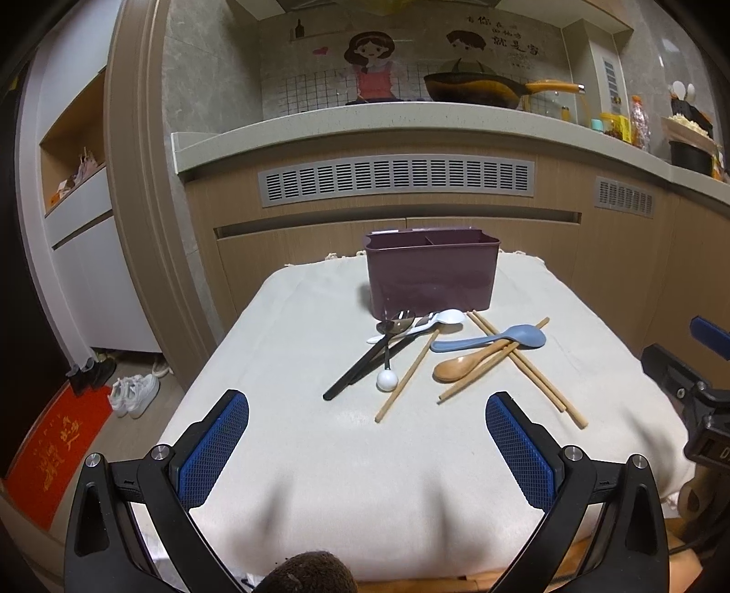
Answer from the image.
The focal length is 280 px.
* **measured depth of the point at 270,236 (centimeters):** 58.2
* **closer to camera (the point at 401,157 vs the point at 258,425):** point at 258,425
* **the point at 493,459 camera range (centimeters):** 18.9
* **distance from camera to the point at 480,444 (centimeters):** 20.5
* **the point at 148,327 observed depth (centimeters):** 96.6
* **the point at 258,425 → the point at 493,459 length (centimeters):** 21.6
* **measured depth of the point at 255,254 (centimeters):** 60.3
